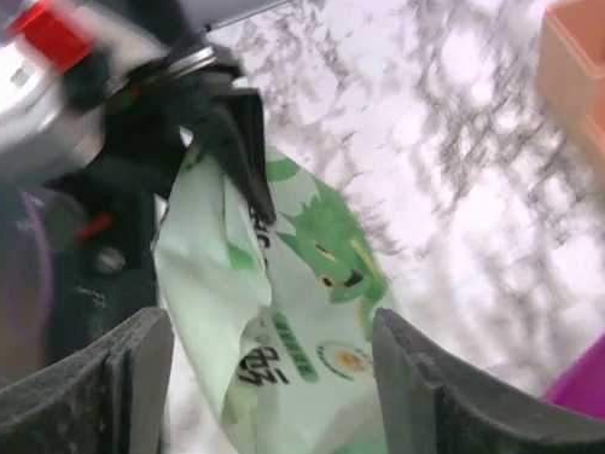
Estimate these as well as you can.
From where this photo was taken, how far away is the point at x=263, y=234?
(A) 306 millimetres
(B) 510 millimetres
A
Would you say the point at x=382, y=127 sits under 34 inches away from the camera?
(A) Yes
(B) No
A
